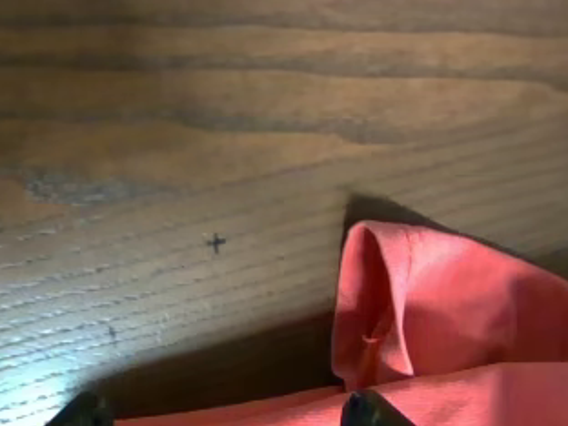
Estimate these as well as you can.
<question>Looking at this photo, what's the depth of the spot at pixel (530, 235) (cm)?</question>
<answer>roughly 21.7 cm</answer>
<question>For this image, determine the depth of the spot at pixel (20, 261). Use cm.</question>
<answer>roughly 14.6 cm</answer>
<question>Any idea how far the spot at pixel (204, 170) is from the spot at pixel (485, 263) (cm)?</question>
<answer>roughly 10.2 cm</answer>
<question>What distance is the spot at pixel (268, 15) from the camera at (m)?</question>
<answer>roughly 0.168 m</answer>
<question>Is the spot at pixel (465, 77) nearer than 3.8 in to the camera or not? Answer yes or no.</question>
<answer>no</answer>
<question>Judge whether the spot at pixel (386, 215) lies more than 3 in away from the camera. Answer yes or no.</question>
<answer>yes</answer>
